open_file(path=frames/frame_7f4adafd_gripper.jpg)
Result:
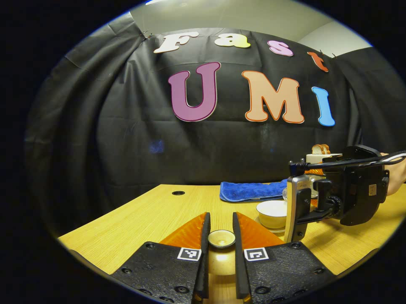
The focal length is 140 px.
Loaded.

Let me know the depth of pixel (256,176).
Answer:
23.8 inches
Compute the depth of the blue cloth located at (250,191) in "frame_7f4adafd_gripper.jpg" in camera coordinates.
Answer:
15.6 inches
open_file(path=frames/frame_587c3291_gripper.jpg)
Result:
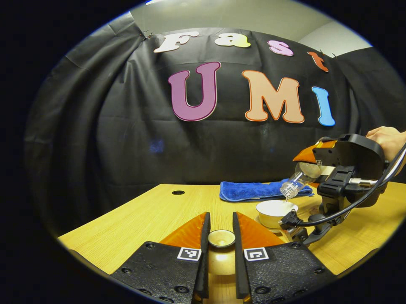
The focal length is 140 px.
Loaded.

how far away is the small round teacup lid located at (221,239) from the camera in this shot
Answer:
3.9 inches
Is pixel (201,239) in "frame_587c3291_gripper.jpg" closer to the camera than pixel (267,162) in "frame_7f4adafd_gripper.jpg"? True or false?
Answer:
True
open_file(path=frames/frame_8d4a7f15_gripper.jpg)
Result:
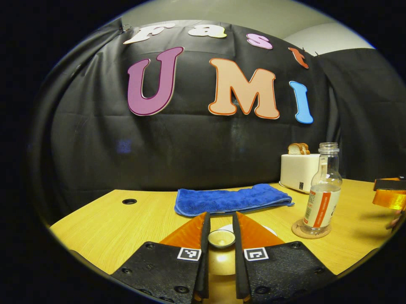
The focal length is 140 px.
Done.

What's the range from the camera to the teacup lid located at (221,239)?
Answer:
4.0 inches
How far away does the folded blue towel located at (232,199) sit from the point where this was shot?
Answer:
12.6 inches
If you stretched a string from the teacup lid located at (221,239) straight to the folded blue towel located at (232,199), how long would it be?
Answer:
9.1 inches
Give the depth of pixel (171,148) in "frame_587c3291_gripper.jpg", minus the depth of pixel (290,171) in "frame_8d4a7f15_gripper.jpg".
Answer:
7.2 inches
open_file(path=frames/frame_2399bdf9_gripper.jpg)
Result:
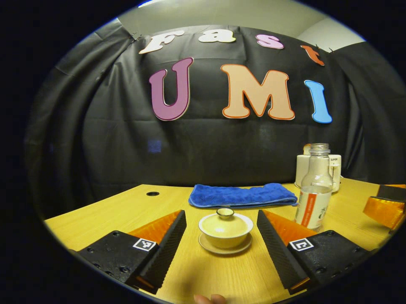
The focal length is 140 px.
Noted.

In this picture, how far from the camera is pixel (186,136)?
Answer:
22.8 inches
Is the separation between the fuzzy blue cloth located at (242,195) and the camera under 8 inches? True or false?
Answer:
False
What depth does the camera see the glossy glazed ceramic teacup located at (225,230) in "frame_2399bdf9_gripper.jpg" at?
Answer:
6.3 inches
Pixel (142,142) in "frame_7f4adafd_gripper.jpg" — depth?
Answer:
25.3 inches
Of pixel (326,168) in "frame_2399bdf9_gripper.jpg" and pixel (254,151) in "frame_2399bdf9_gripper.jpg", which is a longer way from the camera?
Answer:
Pixel (254,151) in "frame_2399bdf9_gripper.jpg"
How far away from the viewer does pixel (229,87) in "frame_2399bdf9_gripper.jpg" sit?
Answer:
20.0 inches
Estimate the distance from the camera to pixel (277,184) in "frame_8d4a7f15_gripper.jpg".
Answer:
21.1 inches
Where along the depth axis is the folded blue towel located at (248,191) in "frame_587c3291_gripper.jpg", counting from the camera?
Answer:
15.6 inches
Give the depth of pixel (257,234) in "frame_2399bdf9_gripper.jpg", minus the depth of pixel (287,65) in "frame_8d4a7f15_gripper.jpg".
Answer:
-13.3 inches
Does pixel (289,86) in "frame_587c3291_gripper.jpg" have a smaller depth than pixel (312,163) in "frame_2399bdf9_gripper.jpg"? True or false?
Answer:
False
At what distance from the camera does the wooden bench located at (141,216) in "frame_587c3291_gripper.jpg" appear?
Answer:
11.5 inches
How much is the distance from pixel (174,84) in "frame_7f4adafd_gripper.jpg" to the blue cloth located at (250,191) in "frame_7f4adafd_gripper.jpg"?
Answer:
25.6 inches
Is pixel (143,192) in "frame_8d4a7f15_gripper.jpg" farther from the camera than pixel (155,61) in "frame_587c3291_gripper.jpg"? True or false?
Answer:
False
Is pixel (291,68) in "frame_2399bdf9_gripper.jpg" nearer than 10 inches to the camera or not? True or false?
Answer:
False
